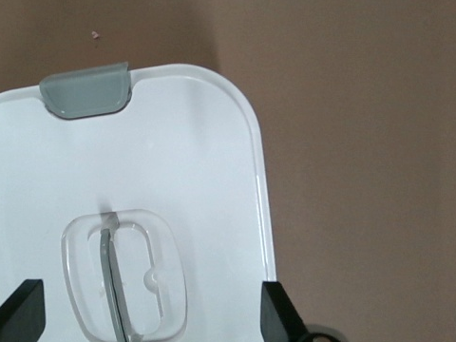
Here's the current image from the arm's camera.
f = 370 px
**Which way should the thin grey handle at (x=129, y=340) slide to get farther from the centre of the photo, left or right?**
left

**Reading the photo right to left like a line of Arabic text, do you come to the lid at (x=131, y=205) before or after the photo's centre?**
after

